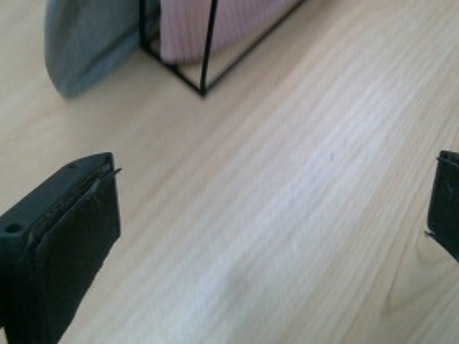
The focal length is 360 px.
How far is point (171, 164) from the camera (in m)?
0.21
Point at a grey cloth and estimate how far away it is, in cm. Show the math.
Pixel: (90, 28)
Endpoints: (46, 22), (136, 24)
Span in the image = √((136 − 46)² + (24 − 22)²) = 90 px
Actual span ≈ 5.6 cm
Depth = focal length × actual span ÷ span in the image = 360 × 5.6 ÷ 90 = 22.4 cm
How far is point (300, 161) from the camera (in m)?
0.20
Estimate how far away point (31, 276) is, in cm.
6.0
